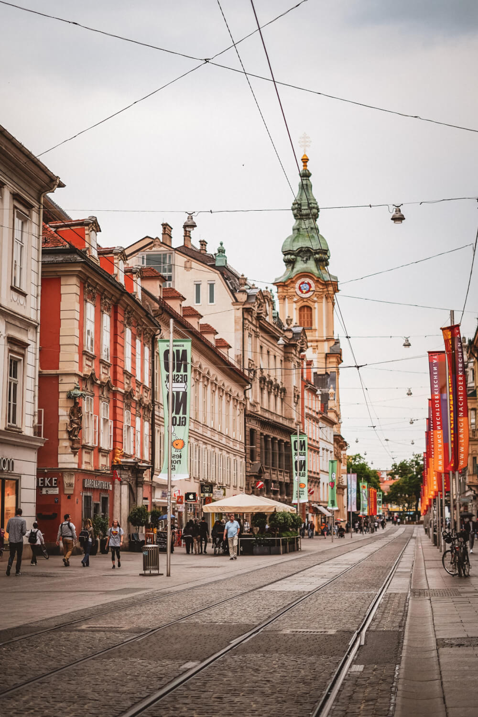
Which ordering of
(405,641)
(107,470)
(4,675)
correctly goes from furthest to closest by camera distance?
(107,470) → (405,641) → (4,675)

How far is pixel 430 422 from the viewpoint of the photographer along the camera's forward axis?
53438mm

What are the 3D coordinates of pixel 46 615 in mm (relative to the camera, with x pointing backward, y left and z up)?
(-15477, 3108, -4140)

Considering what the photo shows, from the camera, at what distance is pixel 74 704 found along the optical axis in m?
8.24

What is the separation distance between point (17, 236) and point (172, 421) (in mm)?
7718

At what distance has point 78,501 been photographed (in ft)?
119

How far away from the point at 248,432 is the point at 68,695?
7036 centimetres

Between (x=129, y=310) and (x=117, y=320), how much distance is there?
170 centimetres

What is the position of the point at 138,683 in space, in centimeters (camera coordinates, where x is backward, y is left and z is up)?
(-931, 98, -315)

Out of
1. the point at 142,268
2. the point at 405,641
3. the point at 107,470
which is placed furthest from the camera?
the point at 142,268

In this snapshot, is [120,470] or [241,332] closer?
[120,470]

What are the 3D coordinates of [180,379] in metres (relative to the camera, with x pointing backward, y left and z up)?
(-29.64, 1.81, -0.66)

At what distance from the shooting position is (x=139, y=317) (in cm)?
4609

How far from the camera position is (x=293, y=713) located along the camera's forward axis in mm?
7922

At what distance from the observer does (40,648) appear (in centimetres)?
1159

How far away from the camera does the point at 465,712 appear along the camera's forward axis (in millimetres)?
7773

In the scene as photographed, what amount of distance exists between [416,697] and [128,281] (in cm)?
3894

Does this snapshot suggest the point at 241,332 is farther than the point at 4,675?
Yes

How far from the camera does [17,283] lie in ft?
101

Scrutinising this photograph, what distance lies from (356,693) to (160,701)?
186 centimetres

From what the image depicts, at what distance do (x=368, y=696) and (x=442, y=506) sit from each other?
175 feet

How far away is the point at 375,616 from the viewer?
1589 cm

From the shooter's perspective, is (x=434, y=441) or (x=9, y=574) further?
(x=434, y=441)
